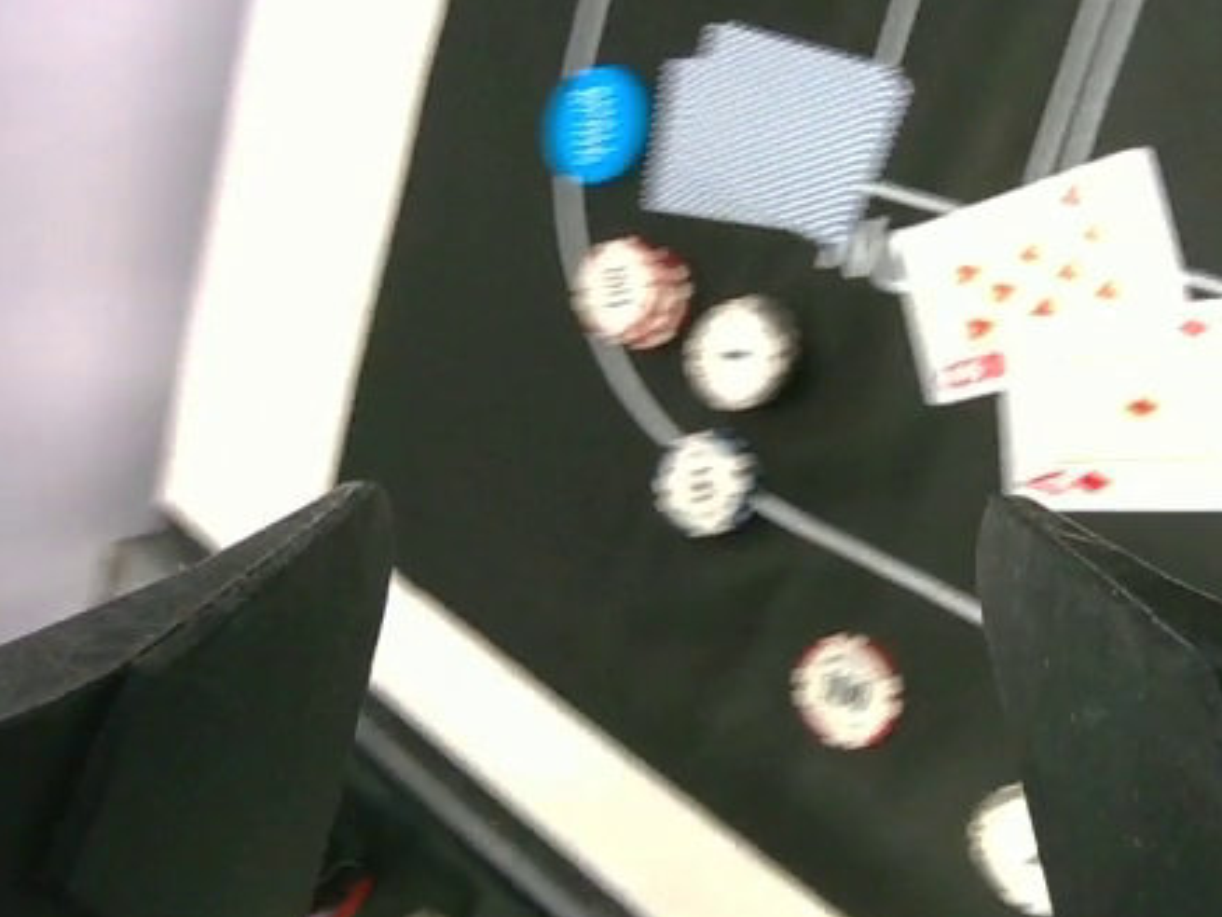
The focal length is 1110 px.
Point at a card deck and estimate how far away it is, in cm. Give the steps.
Location: (1175, 417)
Edge pixels: (1145, 327), (1161, 508)
Size in pixels = √((1161 - 1145)² + (508 - 327)²) = 182 px
Physical size ≈ 5.6 cm
Depth = focal length × physical size / size in pixels = 1110 × 5.6 / 182 = 34.2 cm
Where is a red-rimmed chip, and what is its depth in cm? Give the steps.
Location: (845, 683)
Edge pixels: (847, 636), (847, 747)
Size in pixels = 747 - 636 = 111 px
Physical size ≈ 4.0 cm
Depth = focal length × physical size / size in pixels = 1110 × 4.0 / 111 = 40.0 cm
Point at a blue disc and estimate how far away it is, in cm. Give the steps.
Location: (597, 113)
Edge pixels: (595, 68), (595, 183)
Size in pixels = 183 - 68 = 115 px
Physical size ≈ 4.9 cm
Depth = focal length × physical size / size in pixels = 1110 × 4.9 / 115 = 47.3 cm
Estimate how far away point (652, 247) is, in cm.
45.7
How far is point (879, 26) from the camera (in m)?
0.397
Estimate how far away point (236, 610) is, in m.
0.099
